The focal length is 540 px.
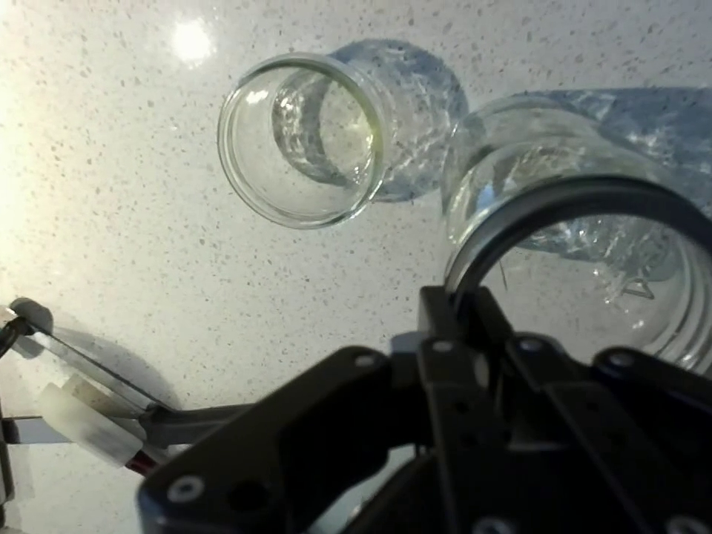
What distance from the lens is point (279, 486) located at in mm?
87

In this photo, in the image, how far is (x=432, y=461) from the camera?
87 millimetres

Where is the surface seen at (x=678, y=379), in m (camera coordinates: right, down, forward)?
(0.068, 0.024, 0.114)

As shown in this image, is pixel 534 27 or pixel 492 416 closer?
pixel 492 416

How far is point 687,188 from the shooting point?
0.31 metres

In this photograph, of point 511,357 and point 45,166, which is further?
point 45,166

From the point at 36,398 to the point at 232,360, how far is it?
0.614 ft

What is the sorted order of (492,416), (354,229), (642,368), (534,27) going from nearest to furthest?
(492,416), (642,368), (534,27), (354,229)

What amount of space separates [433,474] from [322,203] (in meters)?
0.26

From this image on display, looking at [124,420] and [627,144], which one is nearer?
[627,144]

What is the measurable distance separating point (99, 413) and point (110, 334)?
7.5 centimetres

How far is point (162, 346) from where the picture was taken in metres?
0.41

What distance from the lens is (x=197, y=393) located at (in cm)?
42.7

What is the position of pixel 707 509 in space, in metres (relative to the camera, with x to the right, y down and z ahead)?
(0.047, 0.032, 0.073)

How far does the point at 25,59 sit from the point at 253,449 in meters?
0.34

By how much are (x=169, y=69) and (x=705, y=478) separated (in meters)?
0.32

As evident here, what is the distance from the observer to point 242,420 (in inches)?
3.98

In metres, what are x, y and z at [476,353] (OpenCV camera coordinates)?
(0.033, 0.024, 0.149)

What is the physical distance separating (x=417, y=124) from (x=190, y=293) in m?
0.20

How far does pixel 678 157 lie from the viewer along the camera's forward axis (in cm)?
30.0

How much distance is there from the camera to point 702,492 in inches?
2.98

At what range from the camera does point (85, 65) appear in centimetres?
32.7

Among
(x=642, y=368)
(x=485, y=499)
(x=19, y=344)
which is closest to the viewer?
(x=485, y=499)
